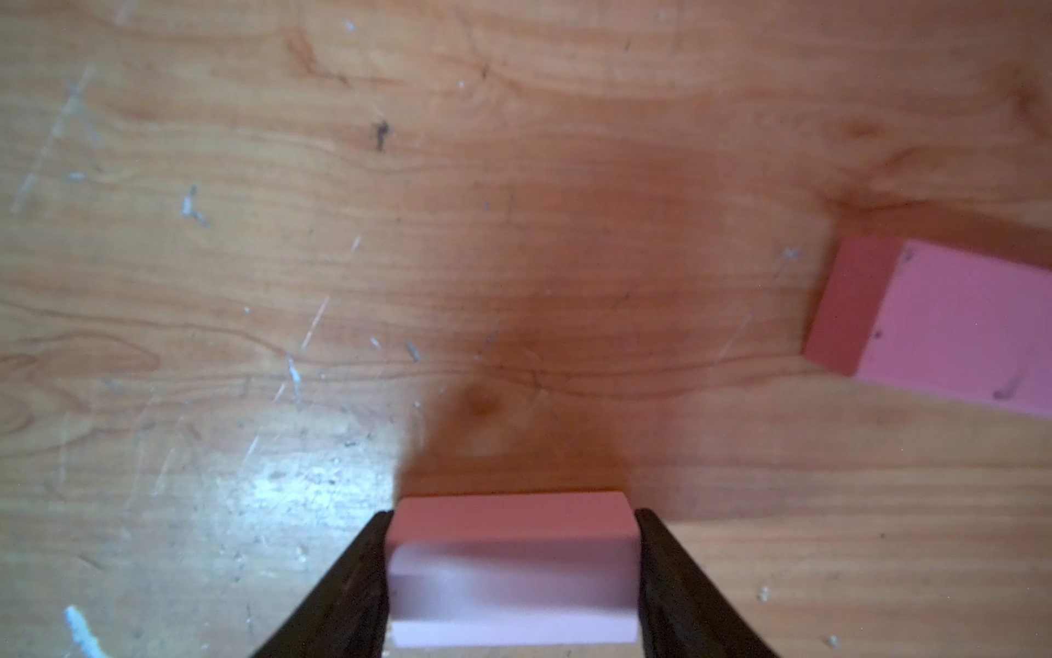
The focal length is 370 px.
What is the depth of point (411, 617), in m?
0.08
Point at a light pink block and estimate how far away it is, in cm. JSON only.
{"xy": [506, 569], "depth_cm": 8.3}
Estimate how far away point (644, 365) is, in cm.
9.6
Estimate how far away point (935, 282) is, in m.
0.08
